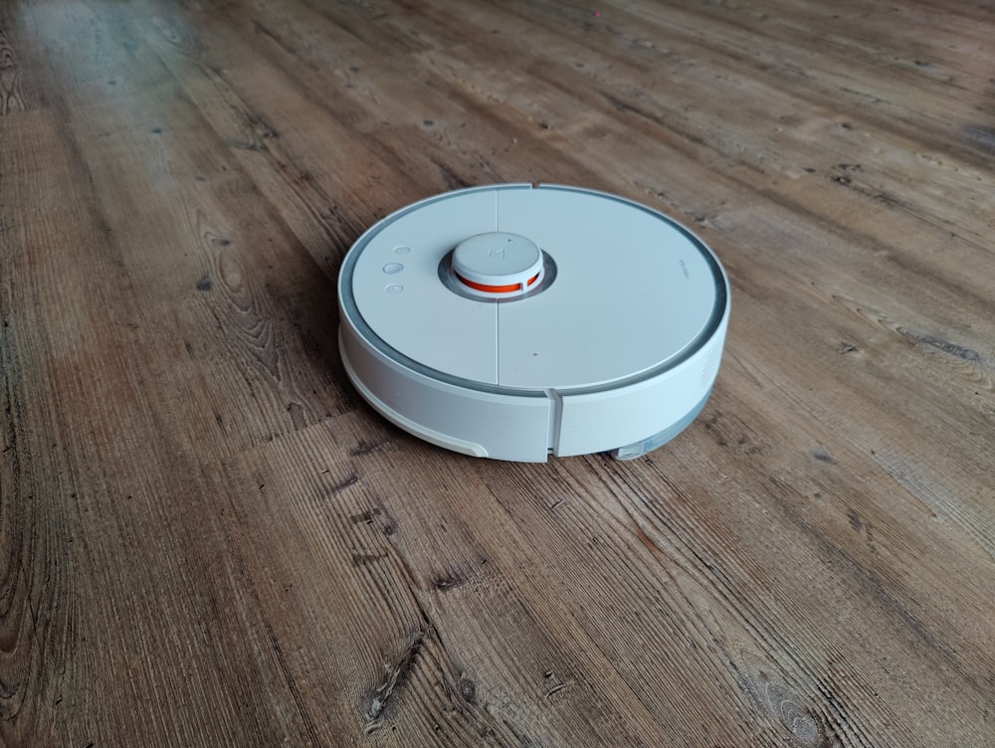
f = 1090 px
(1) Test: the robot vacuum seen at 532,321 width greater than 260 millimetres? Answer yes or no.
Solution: Yes
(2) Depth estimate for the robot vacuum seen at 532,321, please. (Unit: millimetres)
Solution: 965 millimetres
